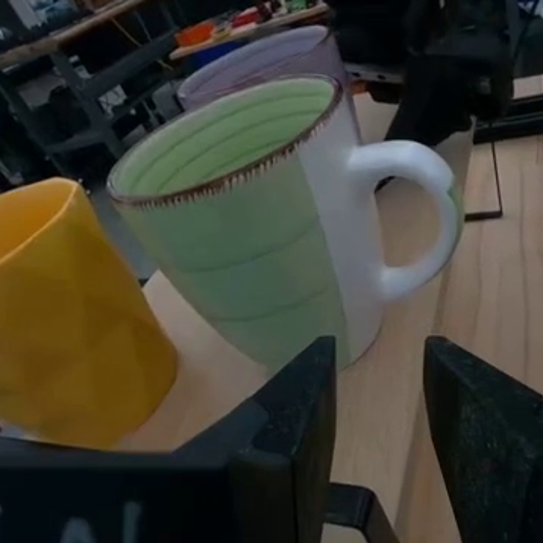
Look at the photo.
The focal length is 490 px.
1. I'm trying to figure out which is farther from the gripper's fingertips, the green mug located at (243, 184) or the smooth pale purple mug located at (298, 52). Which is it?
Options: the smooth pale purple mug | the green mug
the smooth pale purple mug
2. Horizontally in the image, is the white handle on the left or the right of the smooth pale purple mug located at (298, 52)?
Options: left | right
right
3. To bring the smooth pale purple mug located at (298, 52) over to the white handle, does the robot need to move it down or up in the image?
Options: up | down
down
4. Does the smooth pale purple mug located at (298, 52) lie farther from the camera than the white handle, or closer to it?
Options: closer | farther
farther
